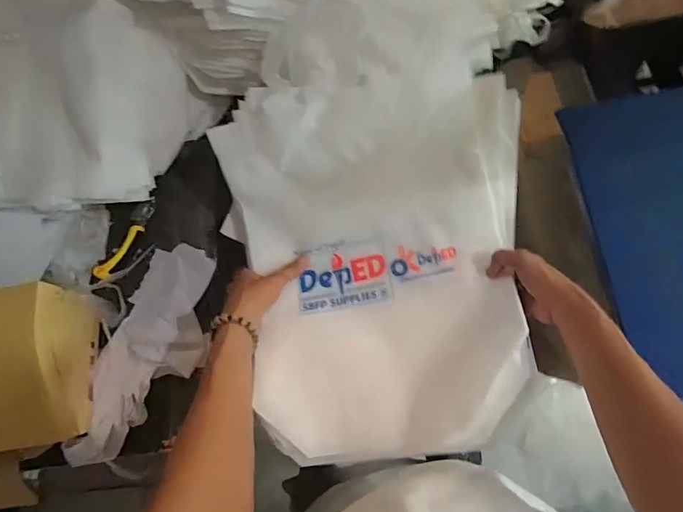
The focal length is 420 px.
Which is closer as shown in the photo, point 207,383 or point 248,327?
point 207,383

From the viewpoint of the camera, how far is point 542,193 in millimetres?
586

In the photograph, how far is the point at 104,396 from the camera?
61.0 centimetres

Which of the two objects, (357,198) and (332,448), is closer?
(332,448)

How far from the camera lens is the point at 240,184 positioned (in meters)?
0.566

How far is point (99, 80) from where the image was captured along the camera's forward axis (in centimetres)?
60.5

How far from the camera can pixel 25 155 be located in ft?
2.006

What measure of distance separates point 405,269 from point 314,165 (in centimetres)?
18.4

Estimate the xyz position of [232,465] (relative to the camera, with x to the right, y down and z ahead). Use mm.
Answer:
(-98, 192, 390)

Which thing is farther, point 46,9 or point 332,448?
point 46,9

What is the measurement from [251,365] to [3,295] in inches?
15.16

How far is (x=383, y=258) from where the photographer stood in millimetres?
561

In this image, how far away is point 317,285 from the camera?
573mm

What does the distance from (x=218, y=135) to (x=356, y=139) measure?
0.576ft

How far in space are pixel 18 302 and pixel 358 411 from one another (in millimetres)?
514

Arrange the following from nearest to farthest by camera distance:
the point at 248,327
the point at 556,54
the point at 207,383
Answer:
the point at 207,383 < the point at 248,327 < the point at 556,54

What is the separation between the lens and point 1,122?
2.002ft

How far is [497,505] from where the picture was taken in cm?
38.1

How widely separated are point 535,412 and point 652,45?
0.965 metres

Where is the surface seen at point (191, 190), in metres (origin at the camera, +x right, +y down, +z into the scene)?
(-0.238, -0.105, 0.692)

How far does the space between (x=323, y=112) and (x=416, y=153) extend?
0.129 meters

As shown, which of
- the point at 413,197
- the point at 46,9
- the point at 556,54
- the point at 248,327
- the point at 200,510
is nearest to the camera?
the point at 200,510

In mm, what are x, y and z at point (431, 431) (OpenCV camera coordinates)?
(99, 191, 445)
